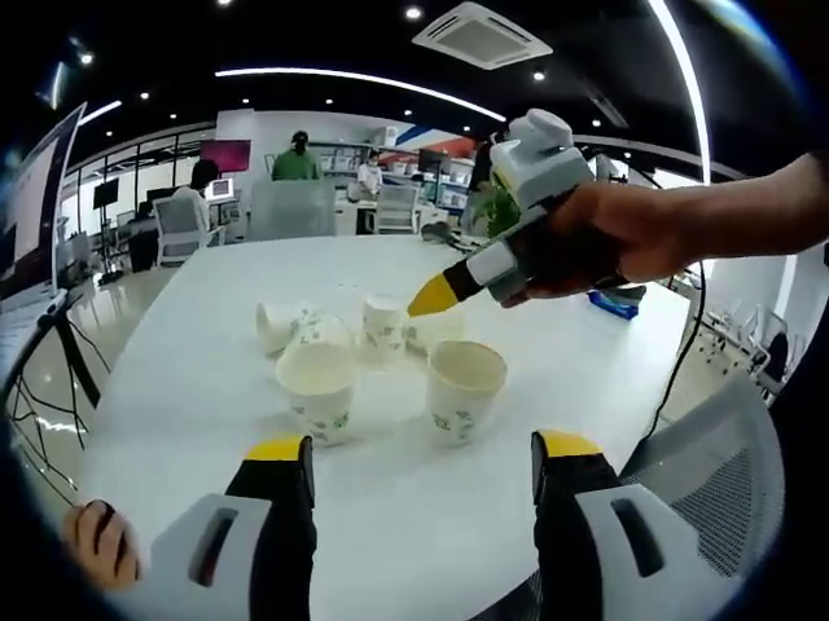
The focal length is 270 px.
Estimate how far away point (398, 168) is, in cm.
475.2
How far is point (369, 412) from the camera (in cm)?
29.0
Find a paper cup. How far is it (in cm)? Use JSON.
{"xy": [384, 313], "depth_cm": 34.2}
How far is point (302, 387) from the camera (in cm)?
21.9
